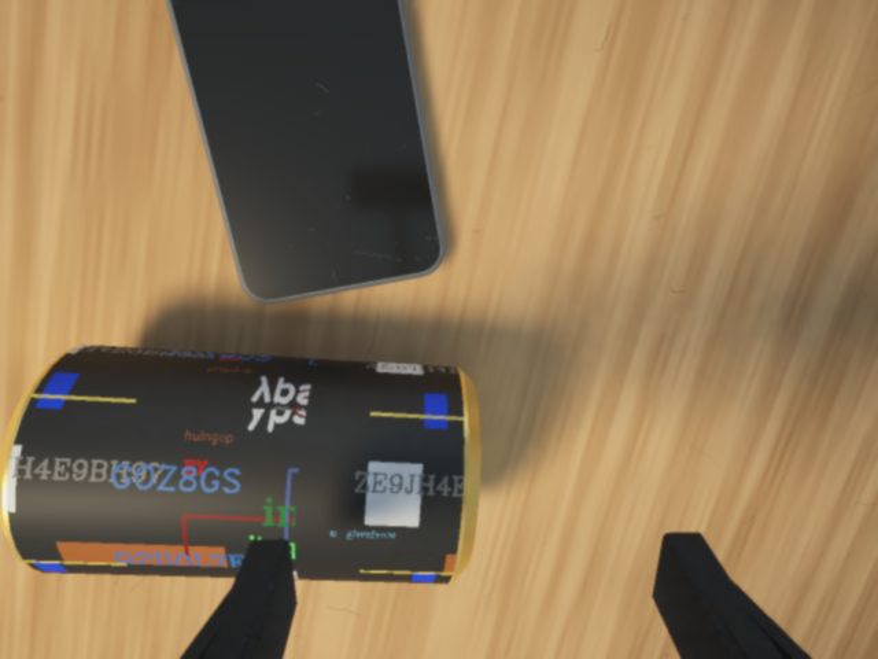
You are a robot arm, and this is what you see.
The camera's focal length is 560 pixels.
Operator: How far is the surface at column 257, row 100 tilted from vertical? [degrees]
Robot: 90°.
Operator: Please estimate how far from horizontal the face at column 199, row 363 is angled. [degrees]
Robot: 82°.
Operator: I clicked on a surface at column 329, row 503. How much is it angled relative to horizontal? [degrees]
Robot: 10°.
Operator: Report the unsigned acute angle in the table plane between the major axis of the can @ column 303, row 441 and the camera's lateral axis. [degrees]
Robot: 5°.
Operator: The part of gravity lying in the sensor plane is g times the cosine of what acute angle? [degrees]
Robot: 76°.
